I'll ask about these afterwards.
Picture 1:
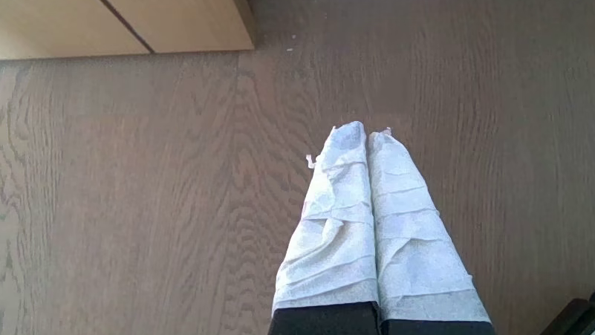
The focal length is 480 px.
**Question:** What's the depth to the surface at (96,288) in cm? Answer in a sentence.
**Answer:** In this image, the depth of the surface at (96,288) is roughly 70.2 cm.

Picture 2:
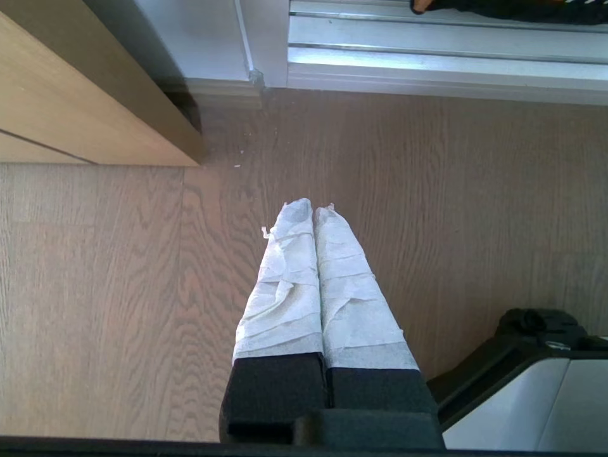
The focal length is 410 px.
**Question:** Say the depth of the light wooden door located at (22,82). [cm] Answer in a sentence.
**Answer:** The depth at the light wooden door located at (22,82) is 25.8 cm.

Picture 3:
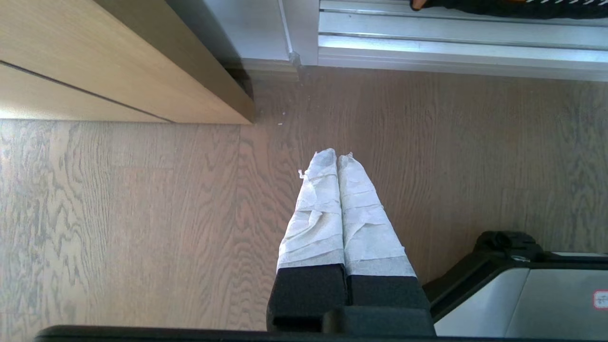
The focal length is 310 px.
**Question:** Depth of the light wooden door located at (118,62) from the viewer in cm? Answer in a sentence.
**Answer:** The estimated depth of the light wooden door located at (118,62) from the camera is 27.4 cm.

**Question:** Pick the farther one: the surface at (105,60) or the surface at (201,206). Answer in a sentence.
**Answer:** Out of the surface at (105,60) and the surface at (201,206), the one further from the camera is the surface at (201,206).

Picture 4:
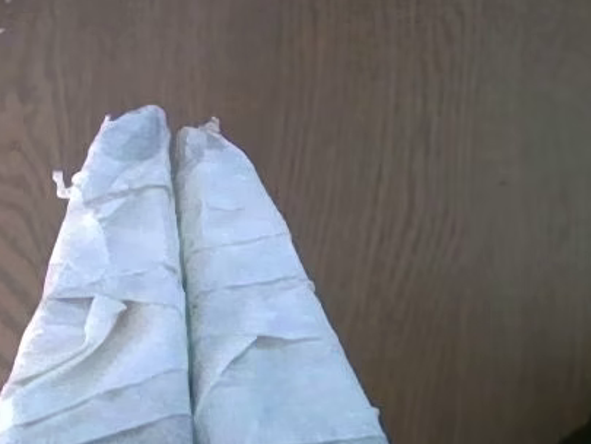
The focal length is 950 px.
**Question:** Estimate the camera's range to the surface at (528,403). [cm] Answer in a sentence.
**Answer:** The surface at (528,403) appears at a camera distance of 67.5 cm.

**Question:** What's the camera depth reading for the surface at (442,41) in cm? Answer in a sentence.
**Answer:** From the lens, the surface at (442,41) is about 65.3 cm away.

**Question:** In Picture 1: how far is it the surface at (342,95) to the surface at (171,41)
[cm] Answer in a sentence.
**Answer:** The Euclidean distance from the surface at (342,95) to the surface at (171,41) measures 26.2 cm.

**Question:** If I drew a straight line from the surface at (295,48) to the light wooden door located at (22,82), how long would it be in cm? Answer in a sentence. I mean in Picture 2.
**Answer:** A string stretched from the surface at (295,48) to the light wooden door located at (22,82) would measure 37.5 cm.

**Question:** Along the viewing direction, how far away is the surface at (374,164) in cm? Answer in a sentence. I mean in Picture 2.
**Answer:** The depth at the surface at (374,164) is 63.1 cm.

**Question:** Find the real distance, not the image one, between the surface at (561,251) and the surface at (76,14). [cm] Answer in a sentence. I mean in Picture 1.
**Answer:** As the crow flies, the surface at (561,251) to the surface at (76,14) is 72.1 cm.

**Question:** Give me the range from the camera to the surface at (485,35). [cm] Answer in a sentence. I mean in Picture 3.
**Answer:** By my estimate, the surface at (485,35) is 54.4 cm from the camera.

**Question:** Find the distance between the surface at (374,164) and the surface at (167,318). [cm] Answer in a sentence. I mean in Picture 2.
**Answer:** The surface at (167,318) lies at a distance from the surface at (374,164) of about 39.2 cm.

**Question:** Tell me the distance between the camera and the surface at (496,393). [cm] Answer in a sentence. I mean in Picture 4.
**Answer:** The surface at (496,393) sits 67.1 cm from the camera.

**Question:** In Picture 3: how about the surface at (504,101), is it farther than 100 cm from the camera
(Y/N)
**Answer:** N

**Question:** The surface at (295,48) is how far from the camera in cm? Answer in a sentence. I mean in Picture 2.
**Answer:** The picture puts the surface at (295,48) at a depth of 55.7 cm.

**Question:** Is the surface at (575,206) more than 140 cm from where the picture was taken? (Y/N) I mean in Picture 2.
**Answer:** N

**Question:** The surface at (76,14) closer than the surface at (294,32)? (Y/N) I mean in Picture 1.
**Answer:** Y

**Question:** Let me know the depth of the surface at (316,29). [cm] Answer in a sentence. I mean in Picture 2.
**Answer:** The distance from the camera to the surface at (316,29) comes out to 55.8 cm.

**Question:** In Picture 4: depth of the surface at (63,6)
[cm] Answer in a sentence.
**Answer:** Measured from the camera, the surface at (63,6) is 59.9 cm away.

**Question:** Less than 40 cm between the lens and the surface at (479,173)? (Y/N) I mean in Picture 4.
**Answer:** N

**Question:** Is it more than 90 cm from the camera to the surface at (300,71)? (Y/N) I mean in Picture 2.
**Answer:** N

